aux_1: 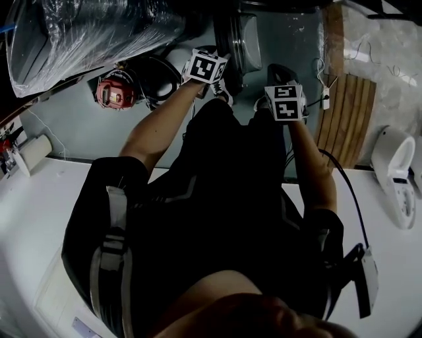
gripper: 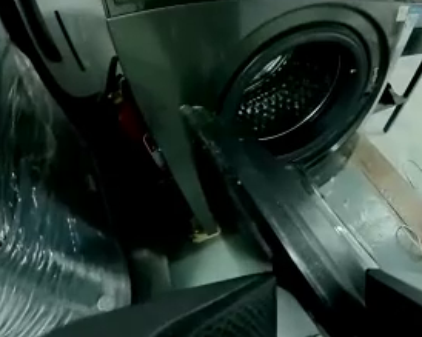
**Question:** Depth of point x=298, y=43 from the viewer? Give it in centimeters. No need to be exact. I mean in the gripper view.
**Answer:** About 33 cm.

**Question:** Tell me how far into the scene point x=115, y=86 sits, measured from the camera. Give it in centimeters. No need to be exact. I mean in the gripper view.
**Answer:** About 65 cm.

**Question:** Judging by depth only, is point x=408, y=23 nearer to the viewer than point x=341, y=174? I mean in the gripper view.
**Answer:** Yep.

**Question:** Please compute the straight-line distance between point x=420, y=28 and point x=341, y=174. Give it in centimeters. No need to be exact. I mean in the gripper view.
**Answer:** About 72 cm.

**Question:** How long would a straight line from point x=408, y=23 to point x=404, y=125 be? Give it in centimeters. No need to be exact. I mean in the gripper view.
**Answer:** About 139 cm.

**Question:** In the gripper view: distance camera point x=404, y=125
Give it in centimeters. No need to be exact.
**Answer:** About 129 cm.

